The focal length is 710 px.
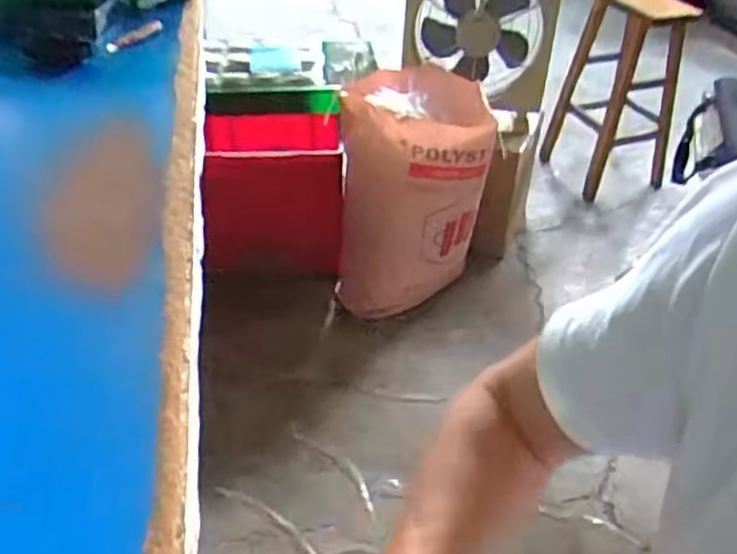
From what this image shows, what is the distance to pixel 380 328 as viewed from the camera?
5.435 ft

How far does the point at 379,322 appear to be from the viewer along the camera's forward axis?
1.67 metres

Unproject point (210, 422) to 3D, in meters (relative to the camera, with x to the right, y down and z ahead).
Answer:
(-0.320, 0.294, 1.438)

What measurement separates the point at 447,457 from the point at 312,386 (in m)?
1.11

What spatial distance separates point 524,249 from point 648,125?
1.770 feet

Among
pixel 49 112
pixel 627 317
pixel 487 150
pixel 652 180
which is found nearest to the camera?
pixel 627 317

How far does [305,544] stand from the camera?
1.23 metres

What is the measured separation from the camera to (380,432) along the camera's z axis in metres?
1.43

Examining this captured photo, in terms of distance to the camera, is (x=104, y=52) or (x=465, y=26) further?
(x=465, y=26)

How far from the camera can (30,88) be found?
1107 mm

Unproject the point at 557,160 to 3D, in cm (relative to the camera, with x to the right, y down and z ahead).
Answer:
(56.6, -35.0, 213.8)

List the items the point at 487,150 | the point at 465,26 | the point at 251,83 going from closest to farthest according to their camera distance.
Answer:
the point at 487,150 → the point at 465,26 → the point at 251,83

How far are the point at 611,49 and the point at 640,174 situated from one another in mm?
368

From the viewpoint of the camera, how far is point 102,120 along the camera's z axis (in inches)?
46.28

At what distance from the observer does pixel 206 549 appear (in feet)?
3.91

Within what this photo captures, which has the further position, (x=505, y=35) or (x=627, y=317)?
(x=505, y=35)

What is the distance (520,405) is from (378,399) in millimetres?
1057

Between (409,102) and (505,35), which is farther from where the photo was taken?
(505,35)

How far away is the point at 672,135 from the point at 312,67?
1054 millimetres

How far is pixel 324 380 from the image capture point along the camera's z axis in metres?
1.58

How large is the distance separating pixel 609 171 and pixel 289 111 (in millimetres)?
947

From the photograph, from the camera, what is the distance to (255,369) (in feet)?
5.07

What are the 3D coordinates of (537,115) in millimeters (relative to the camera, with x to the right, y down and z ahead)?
(405, -386, 1705)
